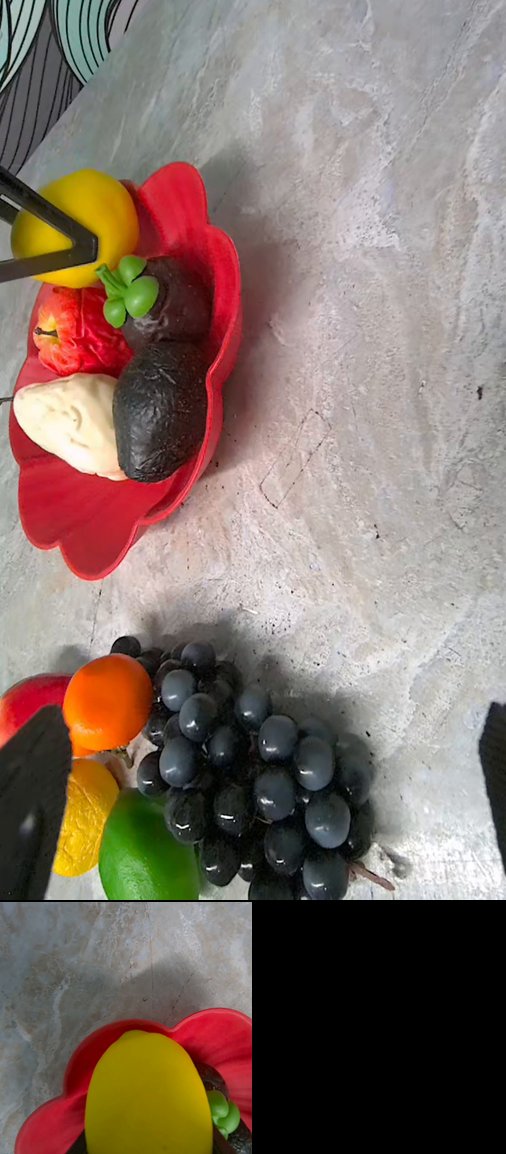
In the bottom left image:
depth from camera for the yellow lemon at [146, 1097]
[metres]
0.063 meters
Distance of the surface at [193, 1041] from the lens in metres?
0.129 meters
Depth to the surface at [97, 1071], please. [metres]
0.076 meters
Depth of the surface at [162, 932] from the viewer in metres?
0.136 meters
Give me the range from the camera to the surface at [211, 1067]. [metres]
0.131 meters
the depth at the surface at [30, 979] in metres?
0.147 meters
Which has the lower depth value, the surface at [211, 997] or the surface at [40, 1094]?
the surface at [211, 997]
